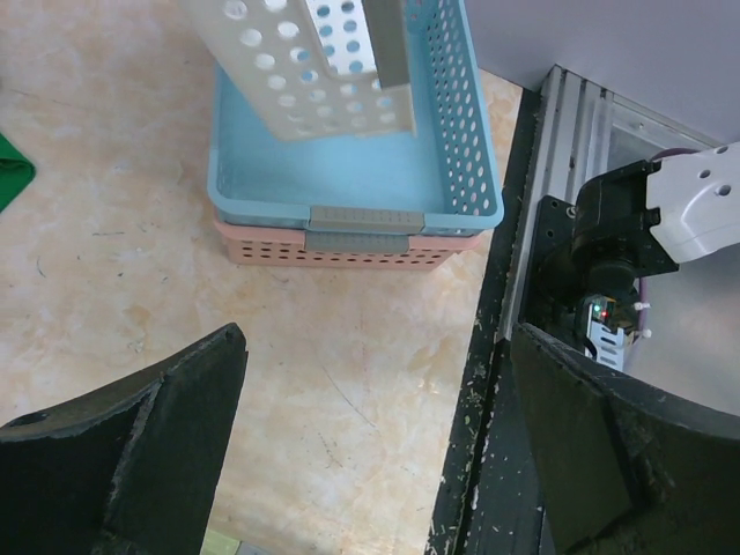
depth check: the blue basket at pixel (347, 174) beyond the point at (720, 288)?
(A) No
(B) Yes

A

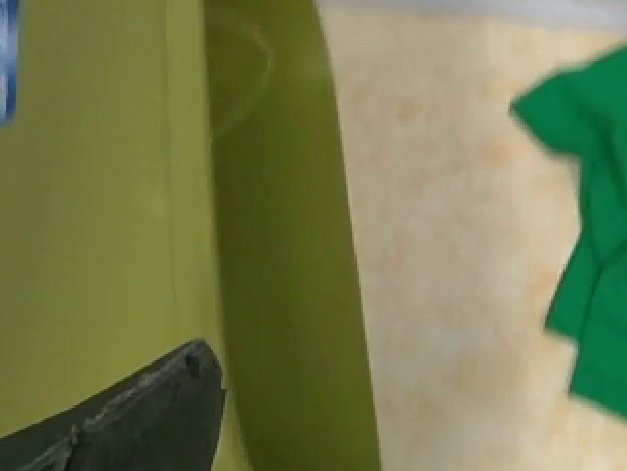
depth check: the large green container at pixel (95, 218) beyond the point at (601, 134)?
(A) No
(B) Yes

A

